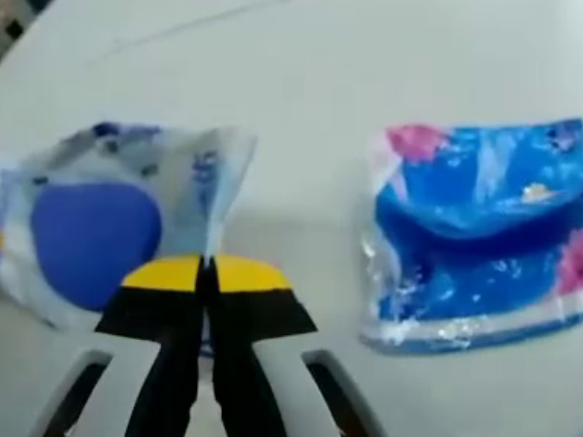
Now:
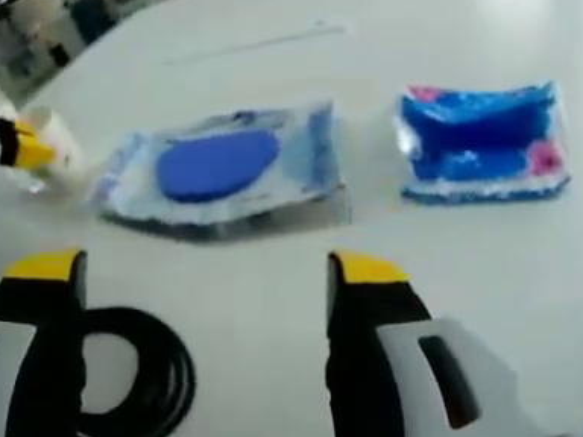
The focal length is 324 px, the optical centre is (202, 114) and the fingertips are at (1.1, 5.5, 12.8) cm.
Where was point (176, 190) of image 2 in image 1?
[55, 275]
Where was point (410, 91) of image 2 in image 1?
[391, 143]
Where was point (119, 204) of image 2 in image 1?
[9, 283]
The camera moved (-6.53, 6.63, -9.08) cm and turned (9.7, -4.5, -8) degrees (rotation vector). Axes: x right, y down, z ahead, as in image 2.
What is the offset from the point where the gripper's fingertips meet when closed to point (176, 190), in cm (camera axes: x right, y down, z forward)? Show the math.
In image 1: (55, 275)
Lens distortion: too large to triangulate
Depth ≈ 24.2 cm
Right of the camera = (x − centre x) × depth / focal length = (176 − 202) × 24.2 / 324 = -1.9 cm
Down from the camera = (y − centre y) × depth / focal length = (190 − 114) × 24.2 / 324 = 5.7 cm
From the fingertips = (right, down, depth) − fingertips = (-1.9, 5.7, 24.2) − (1.1, 5.5, 12.8) = (-3.0, 0.2, 11.4) cm
If I closed now, would that point be between the fingertips? no
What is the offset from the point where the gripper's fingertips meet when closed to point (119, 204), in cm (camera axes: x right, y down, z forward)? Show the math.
In image 1: (9, 283)
Lens distortion: too large to triangulate
Depth ≈ 25.8 cm
Right of the camera ≈ -7.0 cm
Down from the camera ≈ 7.5 cm
From the fingertips = (right, down, depth) − fingertips = (-7.0, 7.5, 25.8) − (1.1, 5.5, 12.8) = (-8.1, 2.0, 13.0) cm
If I closed now, would that point be between the fingertips? no
